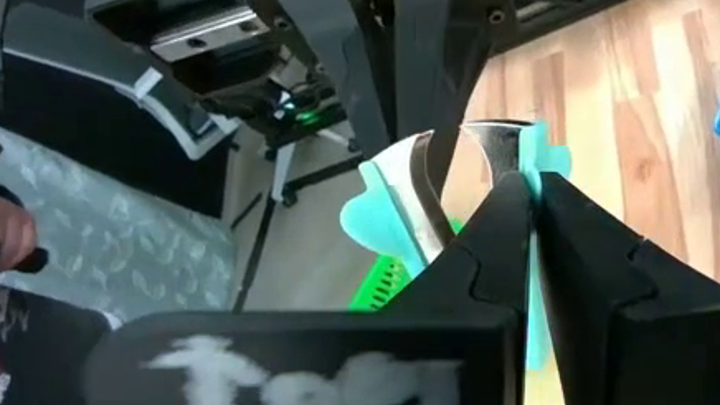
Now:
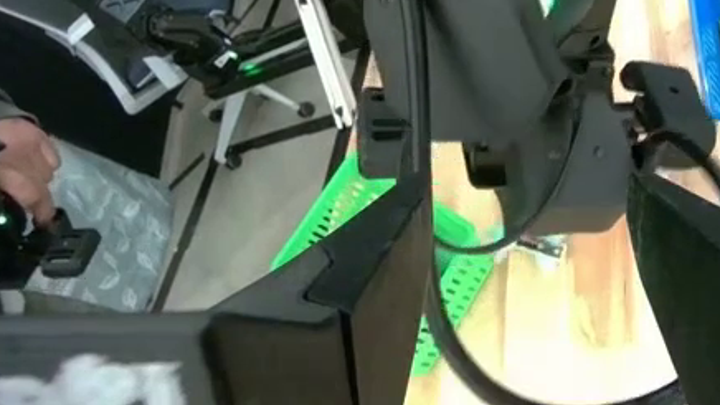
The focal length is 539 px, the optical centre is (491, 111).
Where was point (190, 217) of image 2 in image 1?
[252, 255]
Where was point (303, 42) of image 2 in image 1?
hidden
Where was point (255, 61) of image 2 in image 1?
[312, 111]
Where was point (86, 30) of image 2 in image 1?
[152, 84]
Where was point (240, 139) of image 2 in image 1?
[294, 177]
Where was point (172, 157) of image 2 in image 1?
[232, 198]
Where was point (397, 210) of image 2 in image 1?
on the gripper
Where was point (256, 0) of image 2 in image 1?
hidden
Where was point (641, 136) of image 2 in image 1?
moved
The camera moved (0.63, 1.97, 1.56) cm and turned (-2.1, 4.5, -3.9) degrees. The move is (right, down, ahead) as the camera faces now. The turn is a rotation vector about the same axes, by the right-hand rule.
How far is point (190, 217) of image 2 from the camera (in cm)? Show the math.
In image 1: (252, 255)
Lens distortion: small
With the camera's turn undone = (252, 255) rotated by (2.1, -4.5, 3.9) degrees = (193, 221)
Shift in y = 221 - 217 = 4 px, too small to triangulate
Depth by eye: about 222.4 cm
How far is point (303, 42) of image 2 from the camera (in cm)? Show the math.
In image 1: hidden, so can't triangulate
Depth by eye: about 66.8 cm
